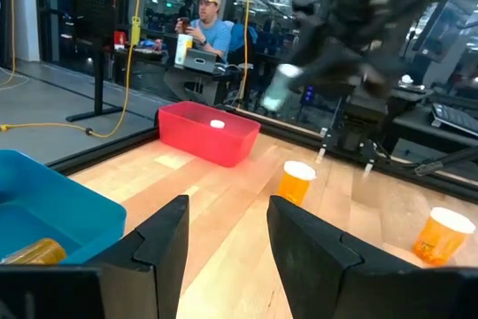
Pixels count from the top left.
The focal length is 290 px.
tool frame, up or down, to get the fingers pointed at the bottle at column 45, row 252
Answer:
down
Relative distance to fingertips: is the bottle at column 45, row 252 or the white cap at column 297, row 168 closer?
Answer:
bottle
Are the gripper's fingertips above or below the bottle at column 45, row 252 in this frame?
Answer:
above
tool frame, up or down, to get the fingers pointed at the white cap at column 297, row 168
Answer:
down
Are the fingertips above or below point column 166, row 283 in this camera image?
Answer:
above
